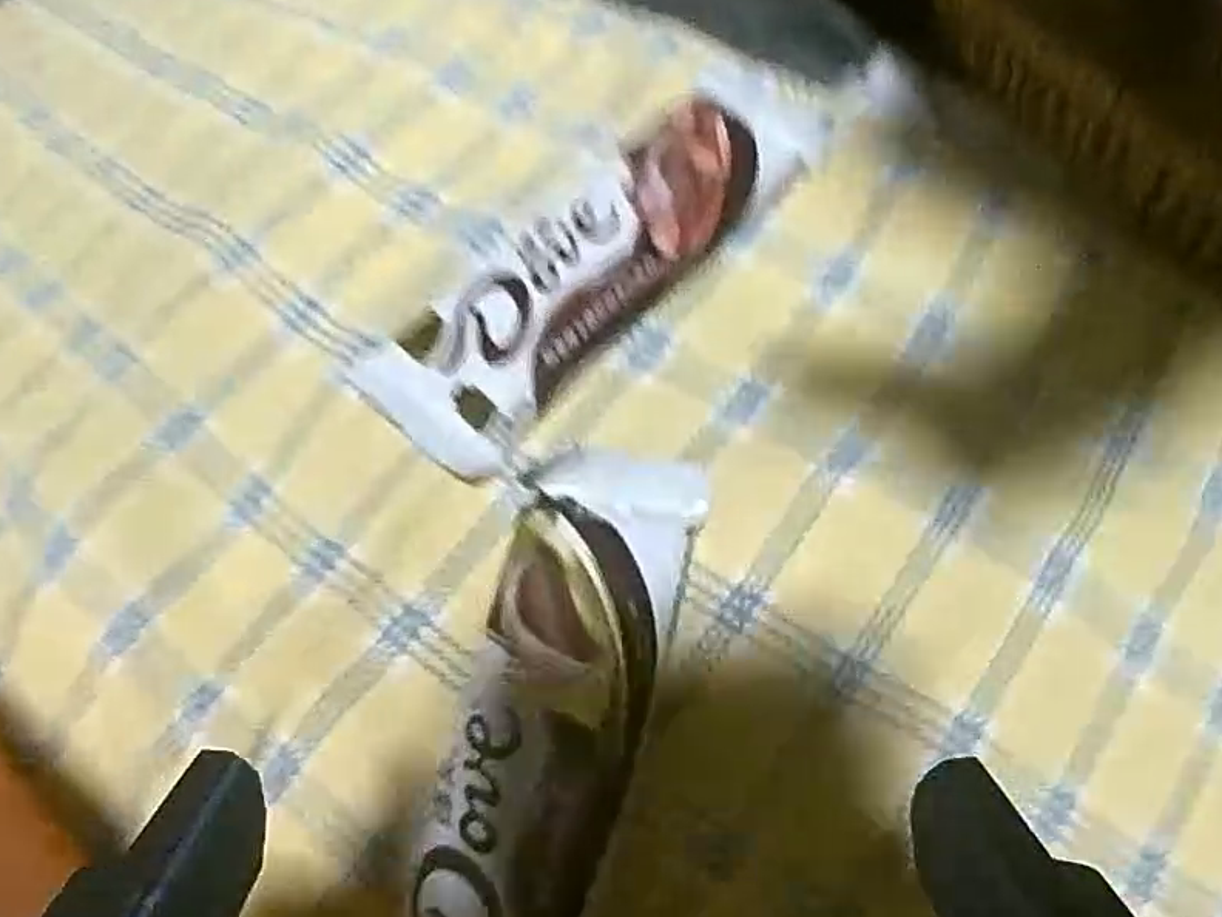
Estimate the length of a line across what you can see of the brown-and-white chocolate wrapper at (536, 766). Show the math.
True size ≈ 4.1 cm
Opposite edges: (451, 747), (627, 788)
Size in pixels = √((627 − 451)² + (788 − 747)²) = 181 px
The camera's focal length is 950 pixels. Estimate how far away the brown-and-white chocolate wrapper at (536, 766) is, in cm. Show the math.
Depth = focal length × true size ÷ size in pixels = 950 × 4.1 ÷ 181 = 21.5 cm
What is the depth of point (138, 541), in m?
0.23
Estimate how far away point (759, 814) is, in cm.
20.0
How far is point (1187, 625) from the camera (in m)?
0.21
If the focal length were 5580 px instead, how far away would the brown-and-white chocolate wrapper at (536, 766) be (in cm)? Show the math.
Depth = focal length × true size ÷ size in pixels = 5580 × 4.1 ÷ 181 = 126.4 cm
